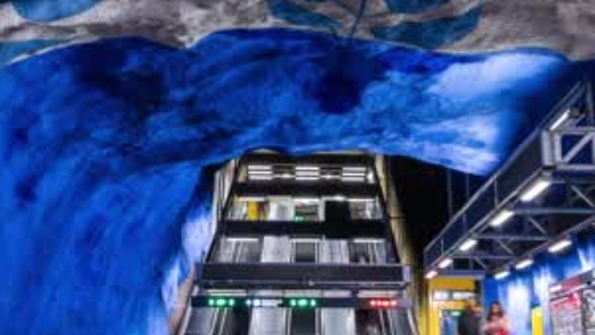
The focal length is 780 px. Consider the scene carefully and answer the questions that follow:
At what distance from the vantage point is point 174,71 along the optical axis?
11.0 metres

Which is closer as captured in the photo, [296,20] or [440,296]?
[296,20]

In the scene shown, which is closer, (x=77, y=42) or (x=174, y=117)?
(x=77, y=42)

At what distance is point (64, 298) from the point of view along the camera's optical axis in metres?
14.8

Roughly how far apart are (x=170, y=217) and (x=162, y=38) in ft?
32.2

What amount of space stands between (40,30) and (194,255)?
16.9m

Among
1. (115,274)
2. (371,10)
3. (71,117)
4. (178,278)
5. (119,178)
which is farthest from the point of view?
(178,278)

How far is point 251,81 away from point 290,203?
828 inches

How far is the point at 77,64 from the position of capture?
1023 cm

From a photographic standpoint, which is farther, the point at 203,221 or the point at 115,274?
the point at 203,221

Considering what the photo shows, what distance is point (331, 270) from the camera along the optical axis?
78.1 ft

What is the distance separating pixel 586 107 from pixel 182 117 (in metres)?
6.28

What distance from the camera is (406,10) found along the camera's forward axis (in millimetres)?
9358

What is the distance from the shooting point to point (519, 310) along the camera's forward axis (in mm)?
19698

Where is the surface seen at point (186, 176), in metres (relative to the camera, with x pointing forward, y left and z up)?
(17.31, 2.43, -0.19)

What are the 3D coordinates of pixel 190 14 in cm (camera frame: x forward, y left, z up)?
(940, 128, 183)

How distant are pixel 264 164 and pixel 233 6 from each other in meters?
24.5

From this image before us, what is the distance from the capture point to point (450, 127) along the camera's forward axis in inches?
550

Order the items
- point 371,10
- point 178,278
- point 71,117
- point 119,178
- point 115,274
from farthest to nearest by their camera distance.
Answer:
1. point 178,278
2. point 115,274
3. point 119,178
4. point 71,117
5. point 371,10

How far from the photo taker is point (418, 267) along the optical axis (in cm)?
3202

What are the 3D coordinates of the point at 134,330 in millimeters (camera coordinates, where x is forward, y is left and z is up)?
(20696, 4204, -4218)

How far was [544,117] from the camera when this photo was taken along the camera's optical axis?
42.3 ft

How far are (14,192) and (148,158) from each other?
3160 millimetres
